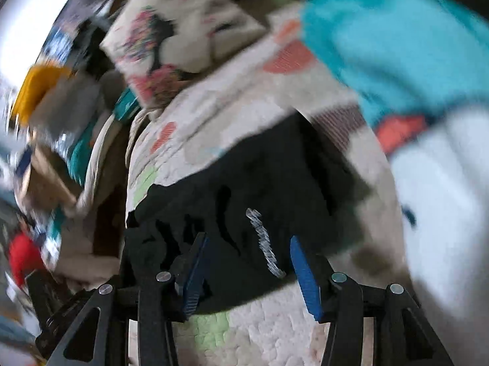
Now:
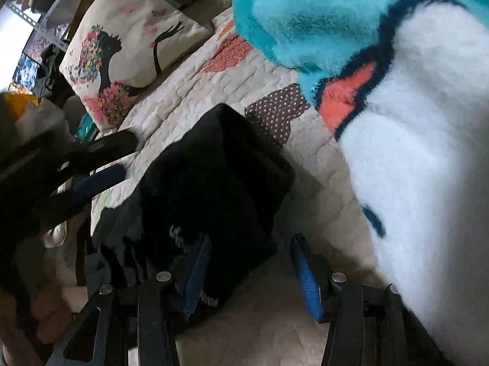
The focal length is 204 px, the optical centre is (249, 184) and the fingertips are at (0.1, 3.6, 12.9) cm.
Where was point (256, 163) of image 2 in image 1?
[322, 167]
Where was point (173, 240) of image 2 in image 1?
[250, 221]
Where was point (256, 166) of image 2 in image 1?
[321, 169]
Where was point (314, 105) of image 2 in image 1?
[371, 126]
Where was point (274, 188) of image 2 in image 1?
[334, 189]
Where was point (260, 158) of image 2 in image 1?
[325, 163]
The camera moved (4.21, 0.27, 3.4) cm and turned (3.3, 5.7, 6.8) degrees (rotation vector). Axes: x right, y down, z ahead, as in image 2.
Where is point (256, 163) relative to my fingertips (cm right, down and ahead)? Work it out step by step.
In image 1: (322, 167)
Lens distortion: too large to triangulate
Estimated depth ≈ 13.9 cm
Right of the camera = (x - centre x) · depth / focal length = (256 - 249) · 13.9 / 204 = 0.5 cm
Down from the camera = (y - centre y) · depth / focal length = (163 - 184) · 13.9 / 204 = -1.4 cm
Offset = (right, down, depth) - fingertips = (0.5, -1.4, 13.9) - (0.1, 3.6, 12.9) = (0.4, -5.0, 1.0) cm
Between the fingers? no
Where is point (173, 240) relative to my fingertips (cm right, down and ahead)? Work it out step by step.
In image 1: (250, 221)
Lens distortion: too large to triangulate
Estimated depth ≈ 13.6 cm
Right of the camera ≈ -5.4 cm
Down from the camera ≈ 4.0 cm
Offset = (right, down, depth) - fingertips = (-5.4, 4.0, 13.6) - (0.1, 3.6, 12.9) = (-5.5, 0.4, 0.7) cm
Between the fingers? no
